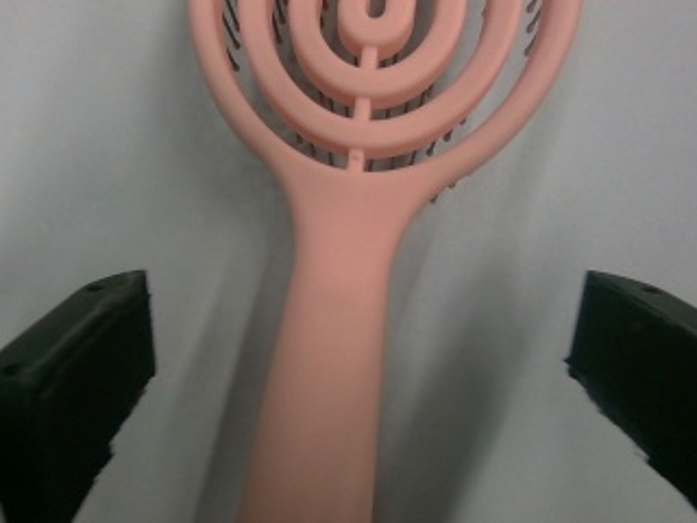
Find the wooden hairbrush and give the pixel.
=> Can't see any wooden hairbrush
What's the camera's distance to pixel <637, 75>? [centimetres] Digits only.
=> 12.9
Find a pink hairbrush and give the pixel.
=> <349, 271>
For pixel <181, 271> and pixel <147, 338>, whose distance to the camera is larger?
=> pixel <181, 271>
